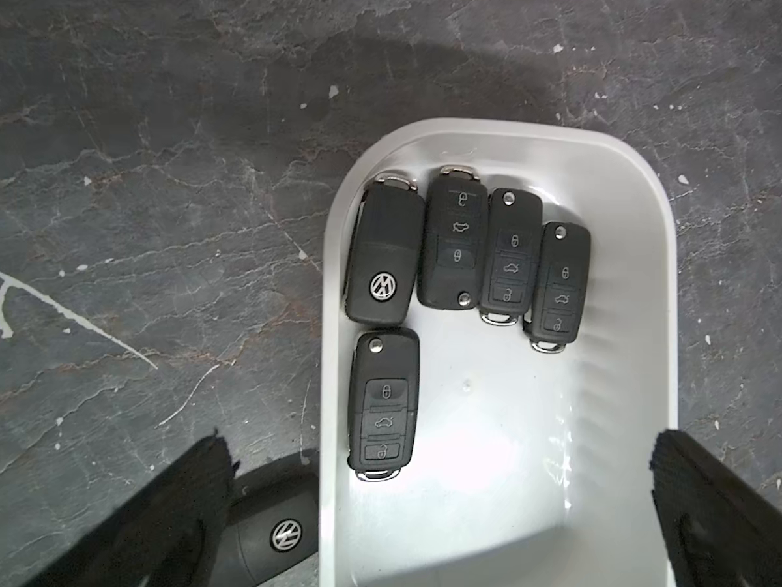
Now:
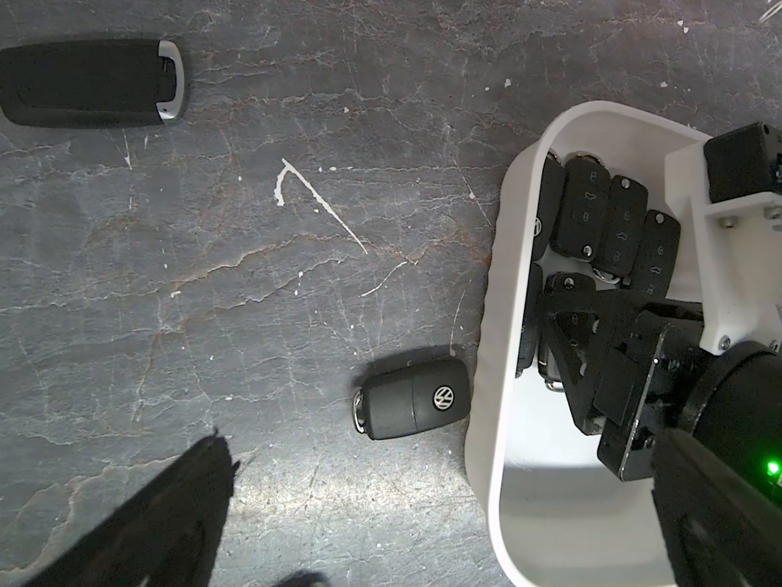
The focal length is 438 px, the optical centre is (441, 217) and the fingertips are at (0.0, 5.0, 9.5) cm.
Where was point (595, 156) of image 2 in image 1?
[467, 169]
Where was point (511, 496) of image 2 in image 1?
out of view
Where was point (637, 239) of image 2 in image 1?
[534, 263]
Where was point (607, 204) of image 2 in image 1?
[485, 232]
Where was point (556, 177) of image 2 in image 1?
[411, 212]
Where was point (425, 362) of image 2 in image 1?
[263, 488]
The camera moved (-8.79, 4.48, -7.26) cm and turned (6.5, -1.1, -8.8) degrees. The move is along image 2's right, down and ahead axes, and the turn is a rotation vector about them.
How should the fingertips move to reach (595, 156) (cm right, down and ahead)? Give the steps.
In image 1: (467, 169)
Lens distortion: small
Corrected for the turn = (467, 169) rotated by (-6.5, 1.1, 8.8) degrees = (478, 224)
Shift in x = 478 − 595 = -117 px
Pixels from centre = 478 − 441 = 37 px
Depth = (focal length × move right − pixels from centre × move ahead) ÷ shift = (438 × (-8.79) − 37 × (-7.26)) ÷ (-117) = (-3850.02 − (-268.62)) ÷ (-117) = -3581.4 ÷ (-117) = 30.6 cm
Right of the camera ≈ 10.8 cm
Down from the camera ≈ -3.9 cm
Offset = (right, down, depth) − fingertips = (10.8, -3.9, 30.6) − (0.0, 5.0, 9.5) = (10.8, -8.9, 21.1) cm
Between the fingers? no
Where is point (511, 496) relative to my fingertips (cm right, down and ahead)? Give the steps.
In image 1: out of view, so can't triangulate
Depth ≈ 27.1 cm
Right of the camera ≈ 4.4 cm
Down from the camera ≈ 16.2 cm
Offset = (right, down, depth) − fingertips = (4.4, 16.2, 27.1) − (0.0, 5.0, 9.5) = (4.4, 11.2, 17.6) cm
Between the fingers? no
